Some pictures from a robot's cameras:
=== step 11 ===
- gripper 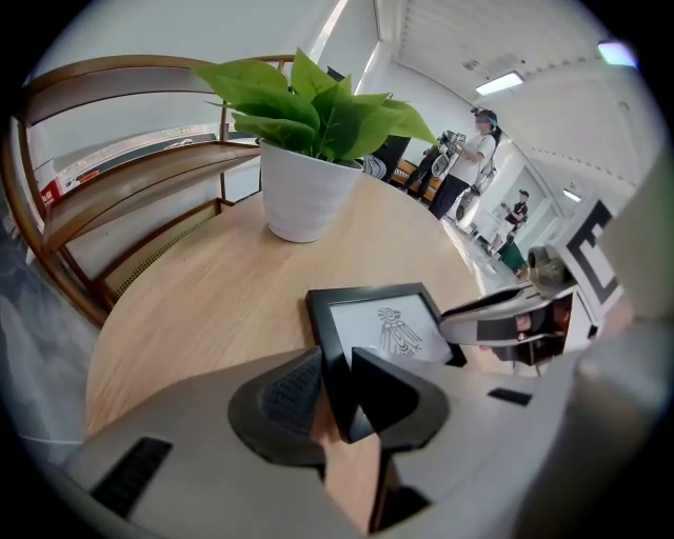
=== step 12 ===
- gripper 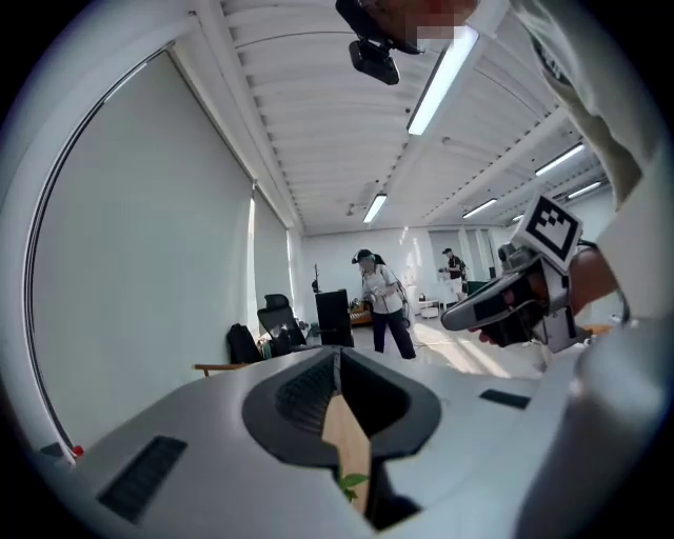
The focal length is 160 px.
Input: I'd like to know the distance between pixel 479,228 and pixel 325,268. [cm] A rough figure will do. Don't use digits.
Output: Six hundred seventeen centimetres
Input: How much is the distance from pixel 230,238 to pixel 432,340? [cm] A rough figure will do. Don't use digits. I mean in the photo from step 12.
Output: Three hundred thirty centimetres
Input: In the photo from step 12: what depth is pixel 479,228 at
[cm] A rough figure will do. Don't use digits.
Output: Four hundred ninety-four centimetres
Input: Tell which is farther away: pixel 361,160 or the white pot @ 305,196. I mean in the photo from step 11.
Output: Pixel 361,160
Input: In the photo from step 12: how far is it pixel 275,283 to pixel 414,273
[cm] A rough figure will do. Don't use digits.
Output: Three hundred ninety-six centimetres
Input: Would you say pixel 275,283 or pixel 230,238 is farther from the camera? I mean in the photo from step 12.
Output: Pixel 275,283
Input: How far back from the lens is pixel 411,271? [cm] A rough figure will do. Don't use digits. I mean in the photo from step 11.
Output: Twenty-three centimetres
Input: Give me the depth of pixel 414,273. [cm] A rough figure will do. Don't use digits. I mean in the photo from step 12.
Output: Four hundred fifty-eight centimetres
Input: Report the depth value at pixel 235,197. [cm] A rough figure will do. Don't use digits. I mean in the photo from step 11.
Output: Eighty-one centimetres
